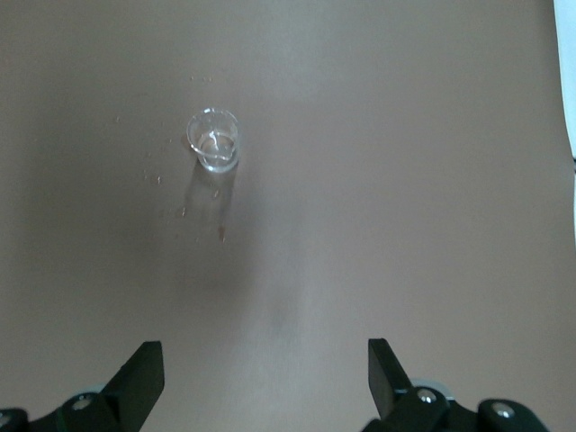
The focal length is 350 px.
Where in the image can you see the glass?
(215, 139)

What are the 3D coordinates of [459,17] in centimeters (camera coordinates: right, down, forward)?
(22.5, -26.5, 45.7)

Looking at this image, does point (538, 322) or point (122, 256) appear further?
point (538, 322)

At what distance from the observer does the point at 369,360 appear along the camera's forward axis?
146mm

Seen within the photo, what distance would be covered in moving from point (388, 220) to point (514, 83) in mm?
259

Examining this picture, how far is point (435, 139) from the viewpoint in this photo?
41.9 cm

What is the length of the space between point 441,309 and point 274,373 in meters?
0.19

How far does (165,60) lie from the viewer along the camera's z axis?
0.40 meters

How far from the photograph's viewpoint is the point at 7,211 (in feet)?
1.15

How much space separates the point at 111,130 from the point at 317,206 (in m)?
0.24

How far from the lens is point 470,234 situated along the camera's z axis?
402mm

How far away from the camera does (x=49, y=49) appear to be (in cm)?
38.8

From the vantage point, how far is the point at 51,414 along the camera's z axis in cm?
10.3

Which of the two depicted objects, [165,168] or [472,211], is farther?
[472,211]

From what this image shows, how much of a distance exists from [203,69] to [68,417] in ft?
1.26

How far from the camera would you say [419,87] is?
0.43 m

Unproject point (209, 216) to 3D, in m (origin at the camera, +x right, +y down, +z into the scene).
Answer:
(-0.086, -0.001, 0.372)
